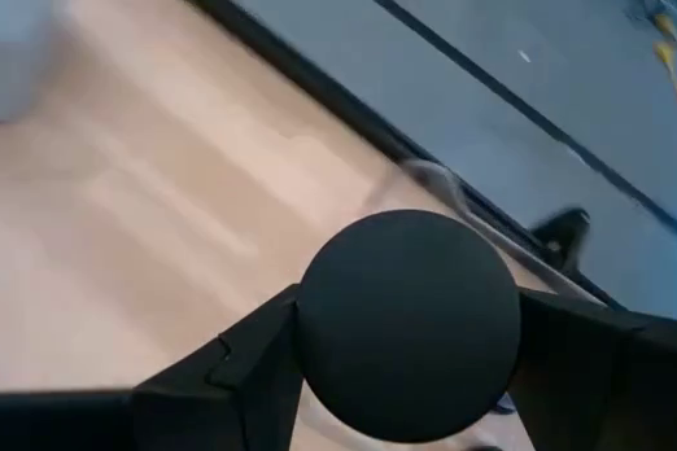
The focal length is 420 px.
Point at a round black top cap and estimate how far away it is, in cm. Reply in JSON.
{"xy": [409, 315], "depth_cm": 8.6}
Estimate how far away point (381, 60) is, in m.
1.612
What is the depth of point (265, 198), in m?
0.346
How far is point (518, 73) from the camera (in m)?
1.818
